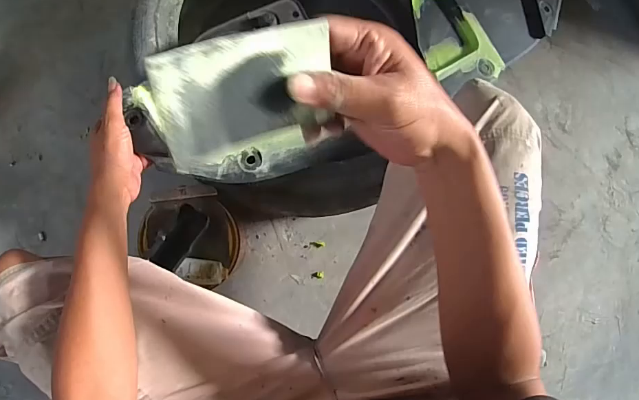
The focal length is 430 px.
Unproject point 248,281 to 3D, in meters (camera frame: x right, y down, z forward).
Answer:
(-0.127, 0.149, 0.752)

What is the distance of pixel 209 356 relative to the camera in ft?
1.45

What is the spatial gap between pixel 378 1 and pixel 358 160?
1.385 feet

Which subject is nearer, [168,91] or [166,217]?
[168,91]

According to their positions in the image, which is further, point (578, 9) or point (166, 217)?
point (578, 9)

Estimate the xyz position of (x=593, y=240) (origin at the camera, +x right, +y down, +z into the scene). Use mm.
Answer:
(651, 86, 835)

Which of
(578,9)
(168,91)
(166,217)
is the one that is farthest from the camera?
(578,9)

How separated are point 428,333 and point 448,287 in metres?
0.11

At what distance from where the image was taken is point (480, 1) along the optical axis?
2.000ft

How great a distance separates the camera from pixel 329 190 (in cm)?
57.7

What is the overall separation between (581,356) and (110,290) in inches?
38.73

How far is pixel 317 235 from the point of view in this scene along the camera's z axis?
0.77 metres

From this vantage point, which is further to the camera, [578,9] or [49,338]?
[578,9]

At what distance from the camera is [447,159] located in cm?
30.5

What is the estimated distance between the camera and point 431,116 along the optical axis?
27.4 centimetres

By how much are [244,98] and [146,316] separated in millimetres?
305

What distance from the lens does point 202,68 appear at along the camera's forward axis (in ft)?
0.72

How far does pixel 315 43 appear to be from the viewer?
25.5 centimetres

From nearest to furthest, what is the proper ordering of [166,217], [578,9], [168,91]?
[168,91]
[166,217]
[578,9]

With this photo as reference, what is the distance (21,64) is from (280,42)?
0.81m

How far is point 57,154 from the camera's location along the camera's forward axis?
71.5 centimetres

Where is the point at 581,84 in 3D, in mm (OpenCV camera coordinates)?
(665, -278, 875)

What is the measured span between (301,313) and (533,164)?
0.47 metres
